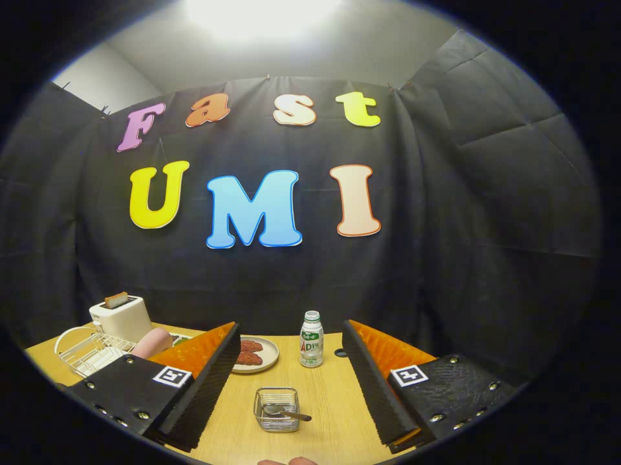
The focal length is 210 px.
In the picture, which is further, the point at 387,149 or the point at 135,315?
the point at 387,149

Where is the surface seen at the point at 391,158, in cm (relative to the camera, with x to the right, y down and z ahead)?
(33.8, -35.0, 78.2)

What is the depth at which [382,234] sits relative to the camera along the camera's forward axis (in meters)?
0.756

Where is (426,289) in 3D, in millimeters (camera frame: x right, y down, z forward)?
(474, 257, 738)

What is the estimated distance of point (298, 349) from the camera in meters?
0.580

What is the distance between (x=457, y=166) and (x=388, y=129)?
1.219 feet

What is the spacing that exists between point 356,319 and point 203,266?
24.26 inches

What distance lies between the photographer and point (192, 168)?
724mm

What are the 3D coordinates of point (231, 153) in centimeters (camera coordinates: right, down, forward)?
(-30.6, -36.3, 74.2)

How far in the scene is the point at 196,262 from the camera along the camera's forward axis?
0.697 m

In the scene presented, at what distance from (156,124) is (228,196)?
2.201ft

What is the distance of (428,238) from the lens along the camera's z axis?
0.754 metres

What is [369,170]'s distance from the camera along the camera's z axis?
772mm

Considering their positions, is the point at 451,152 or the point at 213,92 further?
the point at 213,92

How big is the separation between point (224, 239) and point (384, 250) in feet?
1.927

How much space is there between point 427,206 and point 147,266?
1172mm

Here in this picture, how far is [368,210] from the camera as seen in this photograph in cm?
75.7

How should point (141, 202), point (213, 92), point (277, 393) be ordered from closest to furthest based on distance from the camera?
point (277, 393) → point (141, 202) → point (213, 92)

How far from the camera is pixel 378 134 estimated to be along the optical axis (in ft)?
2.609

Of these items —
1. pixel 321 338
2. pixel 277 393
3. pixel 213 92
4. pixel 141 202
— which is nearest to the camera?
pixel 277 393

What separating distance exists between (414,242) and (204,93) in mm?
1281

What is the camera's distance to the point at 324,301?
722mm
